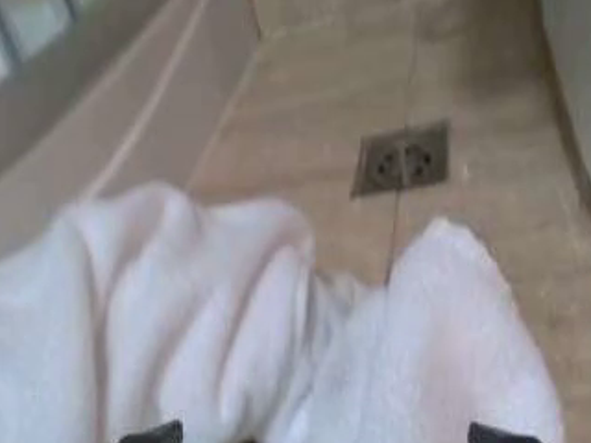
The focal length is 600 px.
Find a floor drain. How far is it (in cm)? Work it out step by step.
Position in the image: (401, 159)
Opposite edges: (355, 170), (447, 150)
Size in pixels = √((447 - 355)² + (170 - 150)²) = 94 px
Actual size ≈ 10.0 cm
Distance from the camera = focal length · actual size / size in pixels = 600 · 10.0 / 94 = 63.8 cm
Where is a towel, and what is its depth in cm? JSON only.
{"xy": [143, 360], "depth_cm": 38.9}
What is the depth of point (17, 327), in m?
0.40
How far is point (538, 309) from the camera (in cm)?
45.9
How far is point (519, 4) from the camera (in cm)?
80.7
